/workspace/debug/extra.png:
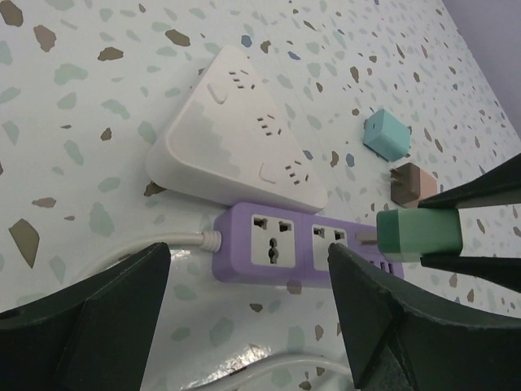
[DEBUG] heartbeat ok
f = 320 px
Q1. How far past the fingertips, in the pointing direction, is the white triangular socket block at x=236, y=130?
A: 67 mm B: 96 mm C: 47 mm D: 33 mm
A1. B

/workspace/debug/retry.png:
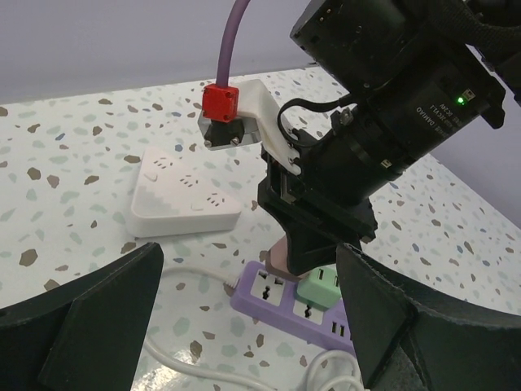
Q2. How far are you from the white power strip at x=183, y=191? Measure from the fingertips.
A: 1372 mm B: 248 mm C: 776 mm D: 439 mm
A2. B

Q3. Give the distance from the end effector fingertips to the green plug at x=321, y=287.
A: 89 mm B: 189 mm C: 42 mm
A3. B

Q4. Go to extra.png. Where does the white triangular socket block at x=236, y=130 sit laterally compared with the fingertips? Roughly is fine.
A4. Left by 11 mm.

